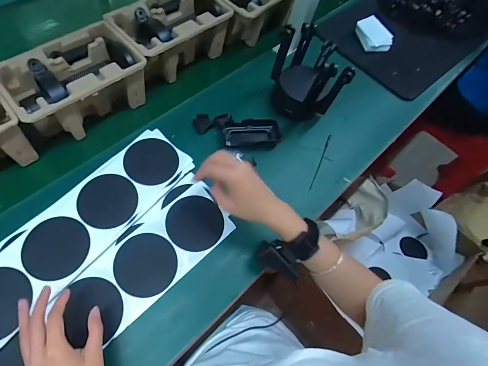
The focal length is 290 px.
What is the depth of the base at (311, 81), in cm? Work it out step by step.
Endpoints: (306, 23), (306, 120)
Actual size ≈ 19.0 cm
Apparent size = 120 - 23 = 97 px
Depth = focal length * actual size / apparent size = 290 * 19.0 / 97 = 56.8 cm
